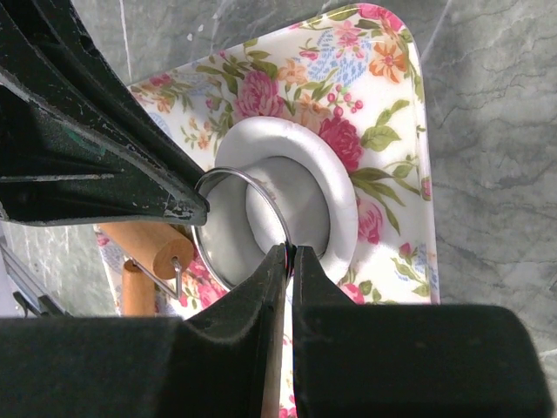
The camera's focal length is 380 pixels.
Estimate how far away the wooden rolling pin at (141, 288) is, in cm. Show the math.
Physical span ~ 2.3 cm
Opposite edges: (122, 288), (153, 288)
Apparent span = 153 - 122 = 31 px
Depth = focal length * physical span / apparent span = 380 * 2.3 / 31 = 28.2 cm
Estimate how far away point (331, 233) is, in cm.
15.8
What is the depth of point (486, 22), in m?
0.12
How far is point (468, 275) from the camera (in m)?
0.14
